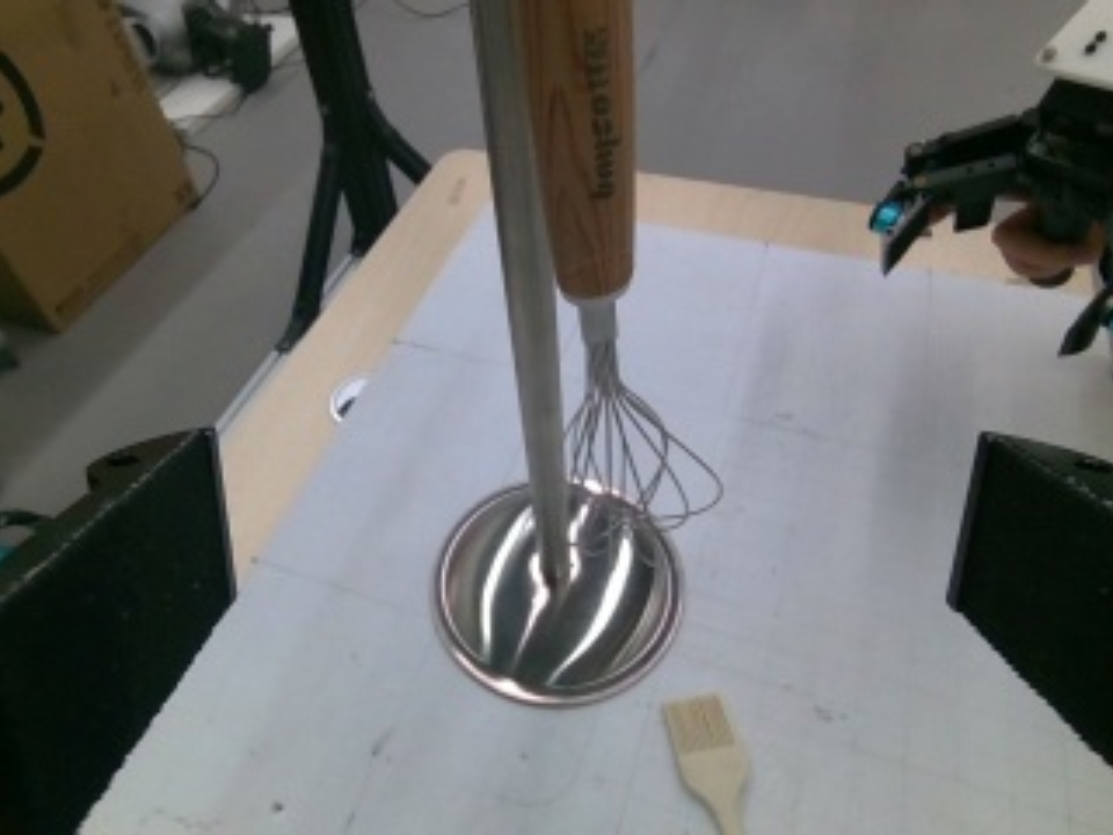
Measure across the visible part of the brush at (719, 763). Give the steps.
Physical size ≈ 3.3 cm
Edge pixels: (683, 774), (747, 756)
Size in the image = √((747 − 683)² + (774 − 756)²) = 66 px
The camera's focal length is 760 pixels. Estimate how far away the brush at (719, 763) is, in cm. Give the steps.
Depth = focal length × physical size / size in the image = 760 × 3.3 / 66 = 38.0 cm
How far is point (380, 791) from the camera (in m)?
0.382
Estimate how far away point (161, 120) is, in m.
1.695
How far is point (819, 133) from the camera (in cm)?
182.2
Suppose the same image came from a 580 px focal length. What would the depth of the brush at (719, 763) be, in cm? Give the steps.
Depth = focal length × physical size / size in the image = 580 × 3.3 / 66 = 29.0 cm
